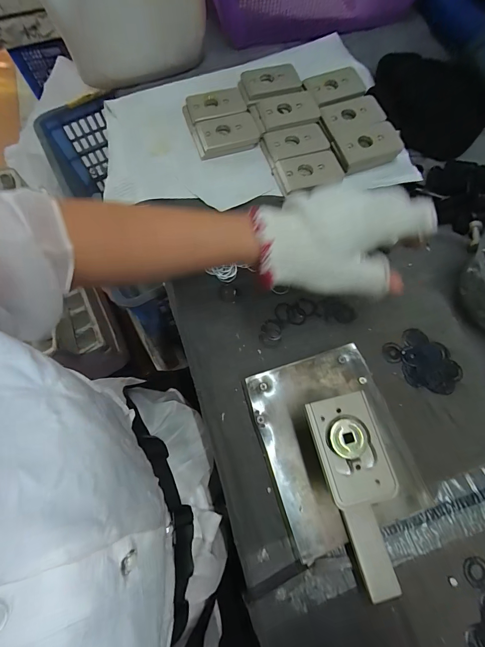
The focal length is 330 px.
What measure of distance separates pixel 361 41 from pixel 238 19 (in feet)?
0.669

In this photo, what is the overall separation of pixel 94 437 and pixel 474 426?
1.105 feet

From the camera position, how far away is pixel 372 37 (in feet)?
1.700

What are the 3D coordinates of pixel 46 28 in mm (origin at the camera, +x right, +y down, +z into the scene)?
(-715, -1074, 1188)

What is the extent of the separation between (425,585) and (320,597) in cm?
8.8

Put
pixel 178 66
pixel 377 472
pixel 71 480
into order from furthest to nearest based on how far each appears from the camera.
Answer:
1. pixel 178 66
2. pixel 377 472
3. pixel 71 480

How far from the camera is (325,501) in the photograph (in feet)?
0.912

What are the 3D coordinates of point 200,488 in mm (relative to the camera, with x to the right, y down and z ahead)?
(-45, 173, 343)

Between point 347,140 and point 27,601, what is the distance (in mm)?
501

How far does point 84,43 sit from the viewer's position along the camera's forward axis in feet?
1.464

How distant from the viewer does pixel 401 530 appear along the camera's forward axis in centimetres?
28.4

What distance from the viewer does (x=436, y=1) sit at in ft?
1.565

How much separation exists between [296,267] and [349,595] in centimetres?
27.0

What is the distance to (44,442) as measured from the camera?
0.583ft

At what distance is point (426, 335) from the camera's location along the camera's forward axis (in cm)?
35.1

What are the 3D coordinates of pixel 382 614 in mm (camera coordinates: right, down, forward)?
(112, 233, 261)

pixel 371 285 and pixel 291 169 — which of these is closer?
pixel 371 285

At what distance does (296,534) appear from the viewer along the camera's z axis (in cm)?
26.9

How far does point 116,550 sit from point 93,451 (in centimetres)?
5.6

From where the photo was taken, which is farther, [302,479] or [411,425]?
[411,425]

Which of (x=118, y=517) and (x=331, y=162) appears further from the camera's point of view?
(x=331, y=162)

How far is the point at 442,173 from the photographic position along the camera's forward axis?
0.418 meters

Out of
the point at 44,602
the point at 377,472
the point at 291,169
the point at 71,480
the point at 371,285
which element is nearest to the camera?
the point at 44,602
